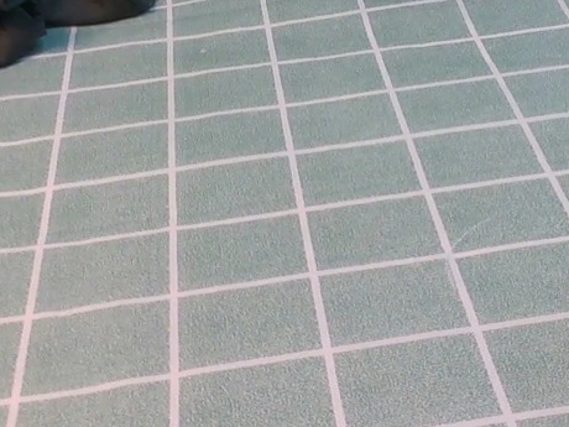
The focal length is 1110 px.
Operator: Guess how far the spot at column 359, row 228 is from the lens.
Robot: ~15.9 inches
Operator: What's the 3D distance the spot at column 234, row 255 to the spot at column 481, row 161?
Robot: ~4.1 inches
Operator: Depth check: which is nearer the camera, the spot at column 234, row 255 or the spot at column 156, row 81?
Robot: the spot at column 234, row 255
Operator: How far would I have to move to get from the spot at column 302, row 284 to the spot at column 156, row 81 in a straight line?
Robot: ~6.7 inches
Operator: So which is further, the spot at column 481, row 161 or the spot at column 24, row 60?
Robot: the spot at column 24, row 60
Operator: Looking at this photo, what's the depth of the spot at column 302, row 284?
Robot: ~15.1 inches
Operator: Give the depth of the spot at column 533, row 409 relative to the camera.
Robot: ~12.7 inches
